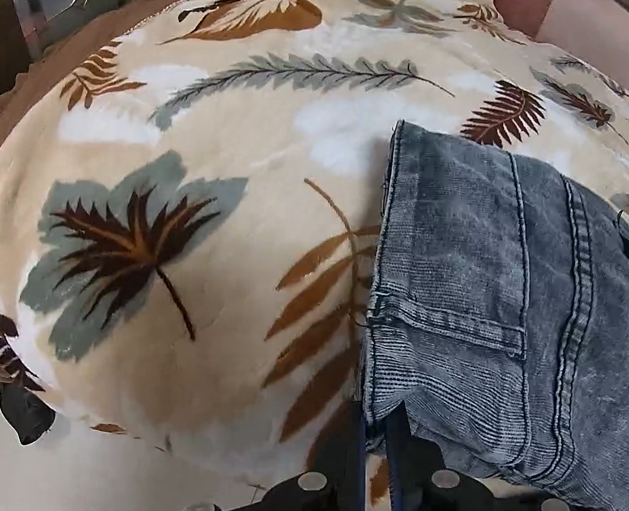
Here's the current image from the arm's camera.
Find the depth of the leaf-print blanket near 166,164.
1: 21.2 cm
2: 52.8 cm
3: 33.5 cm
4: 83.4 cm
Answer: 1
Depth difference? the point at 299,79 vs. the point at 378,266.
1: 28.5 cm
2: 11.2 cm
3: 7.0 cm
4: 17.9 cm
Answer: 2
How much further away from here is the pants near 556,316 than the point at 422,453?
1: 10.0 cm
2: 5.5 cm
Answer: 2
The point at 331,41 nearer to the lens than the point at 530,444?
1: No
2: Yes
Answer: 1
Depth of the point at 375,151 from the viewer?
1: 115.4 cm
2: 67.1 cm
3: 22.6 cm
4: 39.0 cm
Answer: 3
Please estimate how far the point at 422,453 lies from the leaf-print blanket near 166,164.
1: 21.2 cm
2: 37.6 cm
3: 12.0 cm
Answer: 1
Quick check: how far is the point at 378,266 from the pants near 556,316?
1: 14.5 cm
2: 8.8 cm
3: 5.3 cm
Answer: 2
